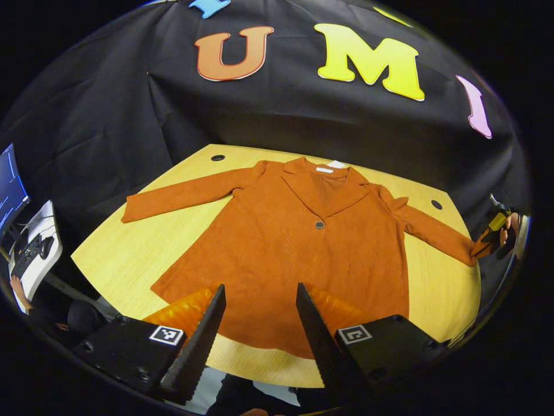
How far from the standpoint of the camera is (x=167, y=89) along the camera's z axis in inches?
20.51

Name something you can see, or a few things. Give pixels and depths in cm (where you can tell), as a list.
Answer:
- orange jacket (299, 242): 35.0 cm
- wooden table (126, 260): 28.5 cm
- monitor (2, 196)
- keyboard (31, 248)

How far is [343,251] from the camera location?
0.333 meters

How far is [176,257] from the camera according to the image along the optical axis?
31.2cm

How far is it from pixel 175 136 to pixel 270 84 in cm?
51.4

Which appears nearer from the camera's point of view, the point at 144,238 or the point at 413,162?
the point at 144,238

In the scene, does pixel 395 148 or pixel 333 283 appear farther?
pixel 395 148

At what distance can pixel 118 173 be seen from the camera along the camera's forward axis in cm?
61.9

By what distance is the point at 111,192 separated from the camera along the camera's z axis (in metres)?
0.630

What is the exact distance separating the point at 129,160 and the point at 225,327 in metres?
0.873

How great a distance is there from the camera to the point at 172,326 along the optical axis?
0.231 ft

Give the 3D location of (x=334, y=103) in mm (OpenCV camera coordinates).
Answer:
(181, -358, 455)

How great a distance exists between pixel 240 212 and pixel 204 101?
1.731 feet

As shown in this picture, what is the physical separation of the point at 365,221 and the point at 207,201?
39.1cm

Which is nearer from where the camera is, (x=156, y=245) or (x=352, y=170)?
(x=156, y=245)

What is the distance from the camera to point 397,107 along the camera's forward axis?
38.9cm

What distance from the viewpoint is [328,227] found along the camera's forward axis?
14.99 inches

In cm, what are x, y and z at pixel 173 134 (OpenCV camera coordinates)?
(-46.8, -39.1, 69.0)
